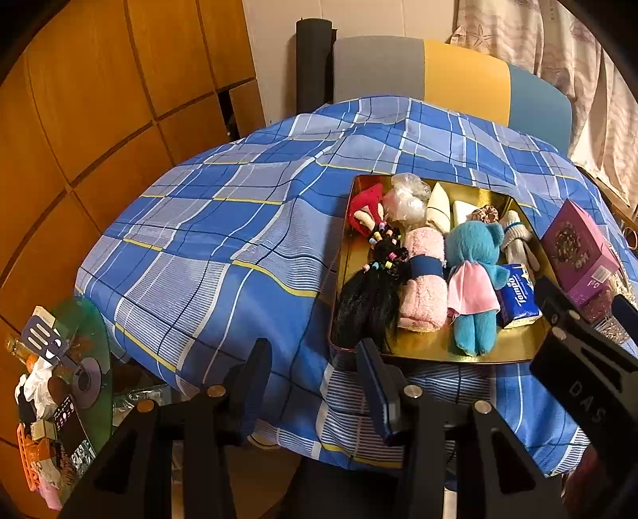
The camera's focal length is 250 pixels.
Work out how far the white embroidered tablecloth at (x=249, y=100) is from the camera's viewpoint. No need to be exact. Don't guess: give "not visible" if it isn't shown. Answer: not visible
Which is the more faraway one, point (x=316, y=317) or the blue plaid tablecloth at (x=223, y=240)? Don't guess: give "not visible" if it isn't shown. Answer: From the camera's viewpoint, the farther of point (x=316, y=317) and the blue plaid tablecloth at (x=223, y=240) is the blue plaid tablecloth at (x=223, y=240).
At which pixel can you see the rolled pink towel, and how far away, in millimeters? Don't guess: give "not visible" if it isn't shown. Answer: (x=425, y=280), 229 mm
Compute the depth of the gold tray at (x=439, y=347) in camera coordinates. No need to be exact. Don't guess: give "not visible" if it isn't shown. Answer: The camera depth at the gold tray at (x=439, y=347) is 223 mm.
